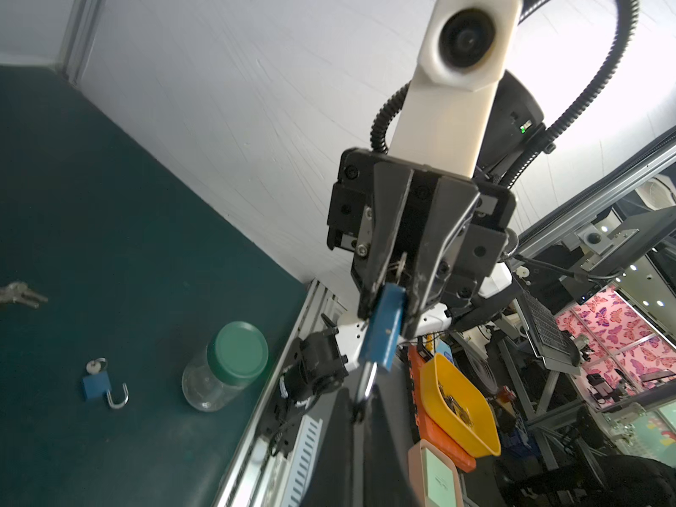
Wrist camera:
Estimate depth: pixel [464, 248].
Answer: I'd estimate 15.8 cm.
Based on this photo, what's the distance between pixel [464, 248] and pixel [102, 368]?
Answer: Roughly 46.3 cm in a straight line.
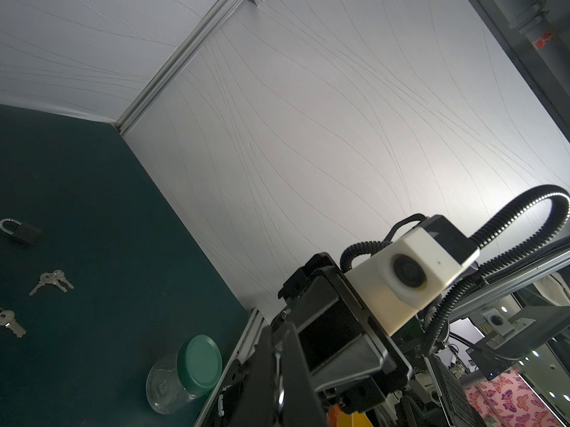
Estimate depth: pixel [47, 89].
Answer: I'd estimate 52.5 cm.
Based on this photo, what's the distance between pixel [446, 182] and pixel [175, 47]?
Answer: Roughly 84.5 cm in a straight line.
